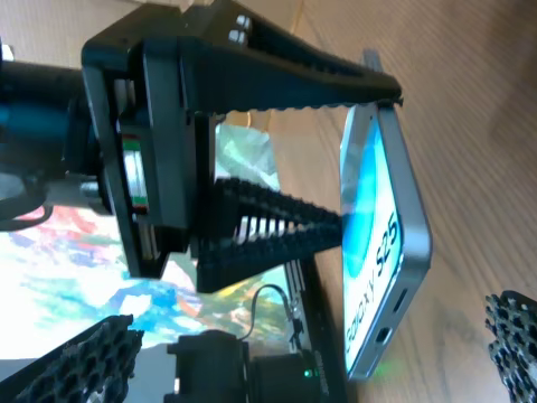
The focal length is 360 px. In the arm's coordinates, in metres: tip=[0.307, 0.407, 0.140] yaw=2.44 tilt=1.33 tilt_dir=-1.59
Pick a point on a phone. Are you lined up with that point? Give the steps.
Phone: at (387, 235)
Spot straight below the gripper: (366, 335)
Gap right in the image ≈ 0.020 m
Gap up in the image ≈ 0.023 m
Image right, in the arm's axes = (cos(yaw), sin(yaw)) = (cos(2.44), sin(2.44)) = (-0.764, 0.645)
Image up, in the arm's axes = (-sin(yaw), cos(yaw)) = (-0.645, -0.764)
Move = gap right × image right + gap up × image up = 0.020 × (-0.764, 0.645) + 0.023 × (-0.645, -0.764) = (-0.030, -0.005) m
New position = tip + move = (0.307, 0.407) + (-0.030, -0.005) = (0.277, 0.402) m
Distance to move = √((-0.030)² + (-0.005)²) = 0.030 m
Lined up (within 0.02 m)? 0.030 ≥ 0.02, so no
